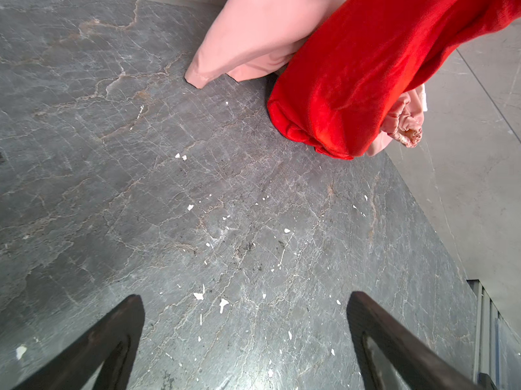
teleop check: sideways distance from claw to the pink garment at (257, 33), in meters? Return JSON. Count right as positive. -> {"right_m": 0.015}
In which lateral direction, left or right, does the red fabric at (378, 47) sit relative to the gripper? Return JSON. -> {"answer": "right"}
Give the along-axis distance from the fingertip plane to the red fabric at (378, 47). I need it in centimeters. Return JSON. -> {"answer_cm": 17.8}
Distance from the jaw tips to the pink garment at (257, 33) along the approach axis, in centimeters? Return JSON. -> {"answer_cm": 22.8}
